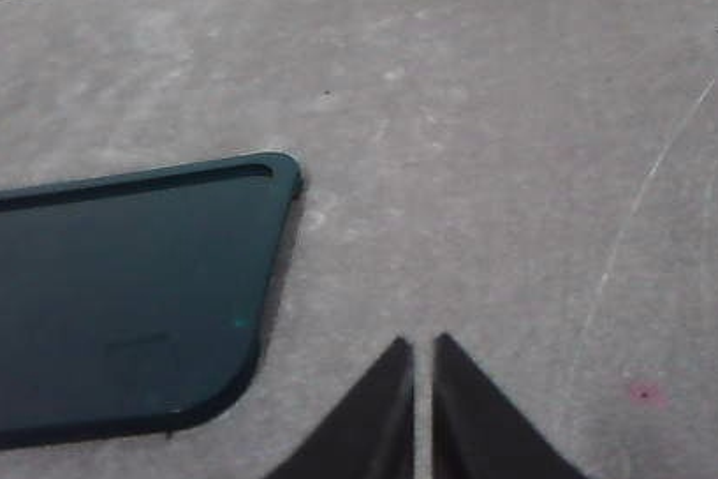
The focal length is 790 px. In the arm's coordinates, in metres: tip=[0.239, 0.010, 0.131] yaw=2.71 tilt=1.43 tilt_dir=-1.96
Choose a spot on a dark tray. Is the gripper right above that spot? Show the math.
Dark tray: at (53, 298)
Spot straight below the gripper: below the image
Error right in the image ≈ -0.182 m
Error up in the image ≈ 0.176 m
Image right, in the arm's axes = (cos(yaw), sin(yaw)) = (cos(2.71), sin(2.71)) = (-0.908, 0.418)
Image up, in the arm's axes = (-sin(yaw), cos(yaw)) = (-0.418, -0.908)
Move = error right · image right + error up · image up = -0.182 · (-0.908, 0.418) + 0.176 · (-0.418, -0.908) = (0.092, -0.236) m
Target = tip + move = (0.239, 0.010) + (0.092, -0.236) = (0.331, -0.226) m
Length of the move = √(0.092² + (-0.236)²) = 0.253 m
Lined up (within 0.02 m)? 0.253 ≥ 0.02, so no
